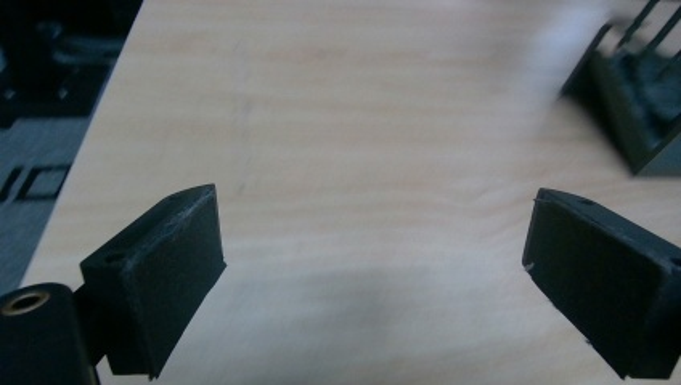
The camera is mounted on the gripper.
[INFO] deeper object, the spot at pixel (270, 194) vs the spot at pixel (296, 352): The spot at pixel (270, 194)
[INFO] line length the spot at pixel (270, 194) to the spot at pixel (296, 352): 7.7 centimeters
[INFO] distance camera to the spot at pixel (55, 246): 14.5 centimeters
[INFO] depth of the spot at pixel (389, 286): 15.0 centimeters
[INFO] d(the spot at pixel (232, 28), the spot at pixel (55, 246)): 21.8 centimeters
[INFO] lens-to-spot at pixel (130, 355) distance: 6.3 centimeters
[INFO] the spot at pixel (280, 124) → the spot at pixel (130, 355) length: 16.6 centimeters
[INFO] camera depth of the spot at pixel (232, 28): 28.9 centimeters
